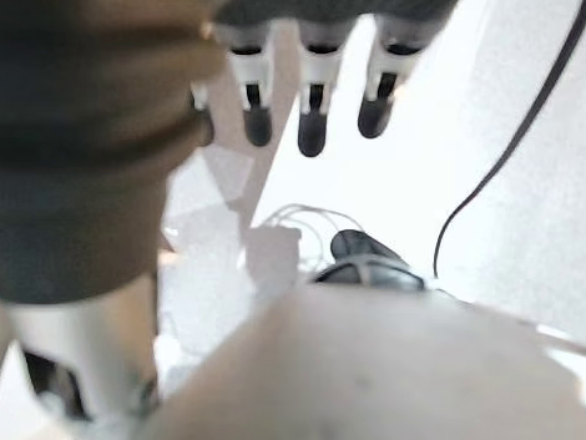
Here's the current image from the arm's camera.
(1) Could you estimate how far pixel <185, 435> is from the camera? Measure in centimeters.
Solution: Roughly 8.0 cm
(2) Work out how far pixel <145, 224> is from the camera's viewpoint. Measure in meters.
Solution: Roughly 0.088 m
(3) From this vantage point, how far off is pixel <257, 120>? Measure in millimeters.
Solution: Roughly 180 mm
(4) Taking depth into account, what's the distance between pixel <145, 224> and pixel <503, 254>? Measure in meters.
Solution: Roughly 0.706 m
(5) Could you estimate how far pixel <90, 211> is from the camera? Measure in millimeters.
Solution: Roughly 67 mm
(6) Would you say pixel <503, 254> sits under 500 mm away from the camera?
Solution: No
